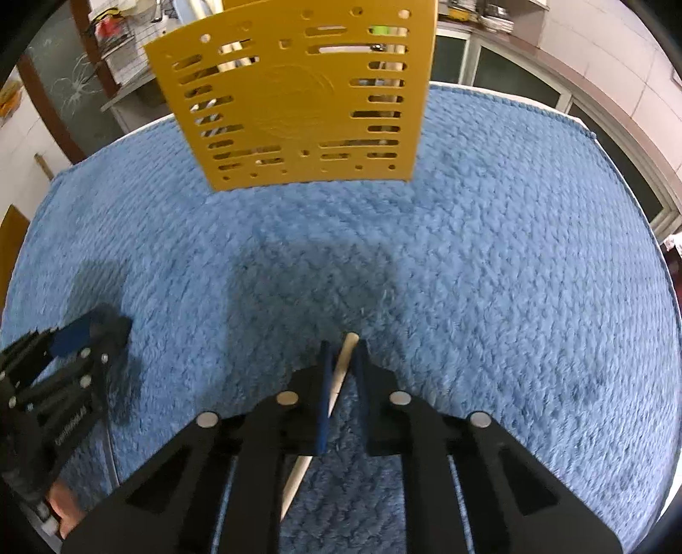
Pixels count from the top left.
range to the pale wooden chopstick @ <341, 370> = 11.9 cm
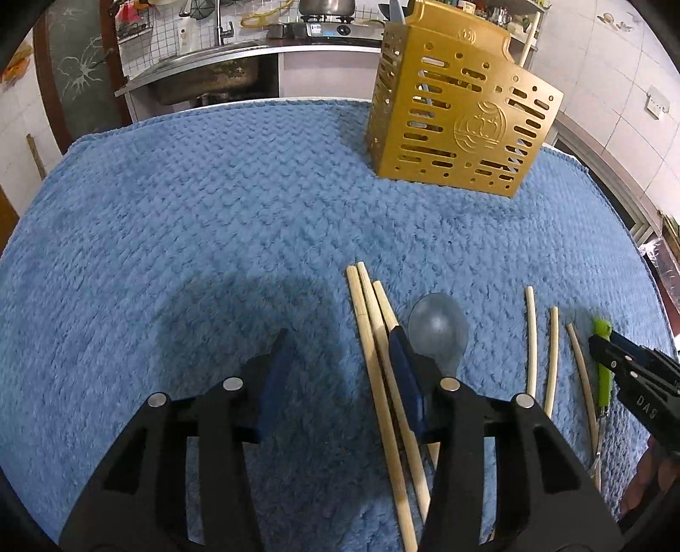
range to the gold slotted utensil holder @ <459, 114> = 15.6 cm
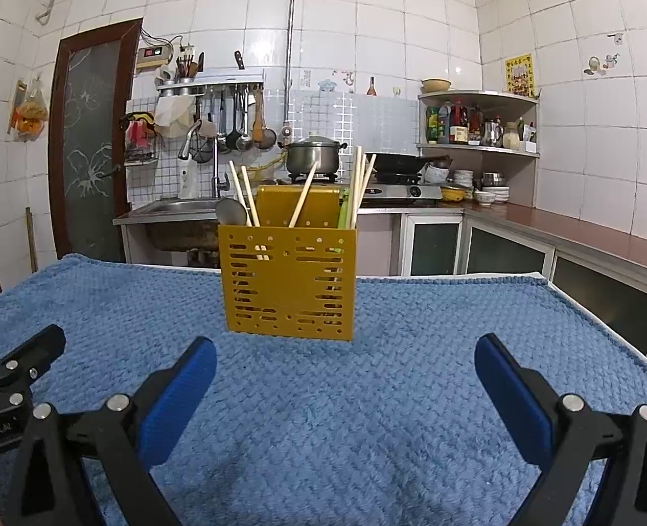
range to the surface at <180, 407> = 7.9 cm
